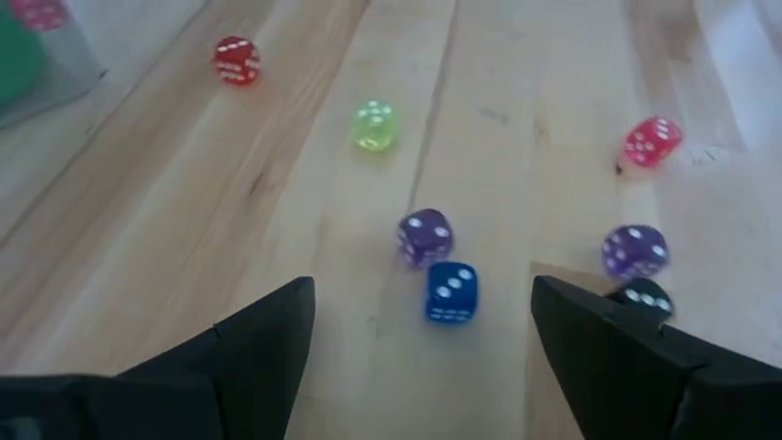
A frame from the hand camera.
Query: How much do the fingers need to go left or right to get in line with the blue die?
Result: right 6 mm
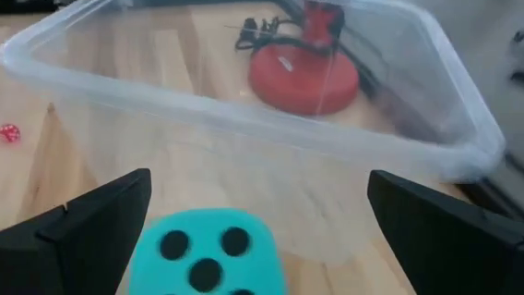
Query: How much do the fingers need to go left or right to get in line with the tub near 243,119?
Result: left 6 mm
